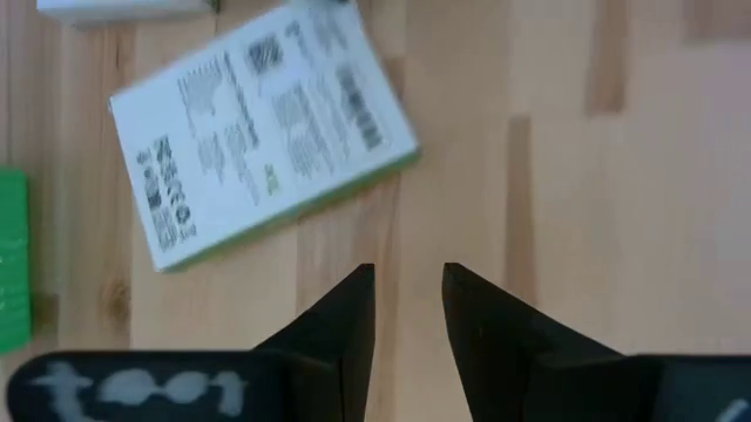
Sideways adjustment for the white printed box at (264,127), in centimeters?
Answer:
5.6 centimeters to the left.
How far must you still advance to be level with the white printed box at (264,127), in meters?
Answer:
0.059 meters.
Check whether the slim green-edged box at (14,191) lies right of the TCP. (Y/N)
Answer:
N.
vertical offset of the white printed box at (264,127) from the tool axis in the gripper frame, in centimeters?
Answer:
3.6 centimeters up.
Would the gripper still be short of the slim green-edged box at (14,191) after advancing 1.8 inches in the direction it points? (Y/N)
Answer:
Y.
